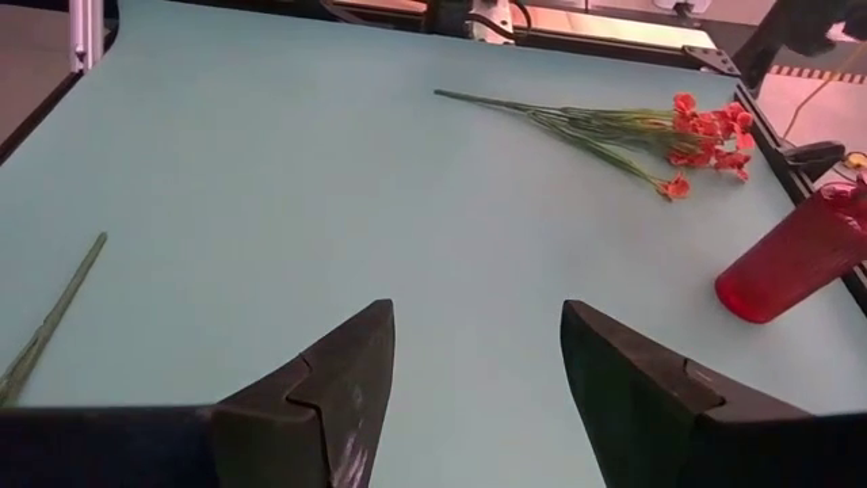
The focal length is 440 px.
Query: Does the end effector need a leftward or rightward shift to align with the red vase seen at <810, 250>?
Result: right
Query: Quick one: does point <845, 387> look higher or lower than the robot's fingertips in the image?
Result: lower
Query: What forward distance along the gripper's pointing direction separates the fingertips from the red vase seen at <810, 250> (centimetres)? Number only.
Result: 18.1
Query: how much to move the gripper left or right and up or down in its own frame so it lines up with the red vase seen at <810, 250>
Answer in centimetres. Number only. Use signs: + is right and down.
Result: (24.1, 5.1)
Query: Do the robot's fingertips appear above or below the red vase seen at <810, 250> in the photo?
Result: below
